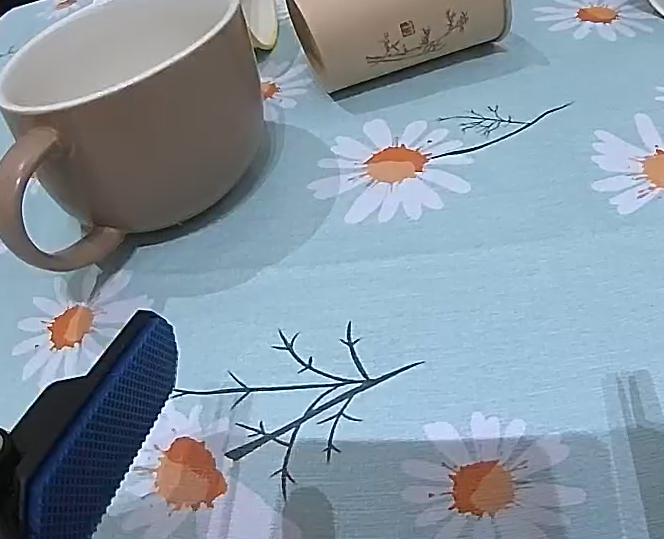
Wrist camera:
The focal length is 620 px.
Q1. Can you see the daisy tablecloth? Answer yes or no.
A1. Yes.

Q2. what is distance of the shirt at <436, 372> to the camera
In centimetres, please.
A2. No shirt in this image.

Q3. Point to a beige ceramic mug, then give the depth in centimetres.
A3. <143, 116>, 17.9 centimetres

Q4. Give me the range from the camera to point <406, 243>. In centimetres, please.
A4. 20.0 centimetres.

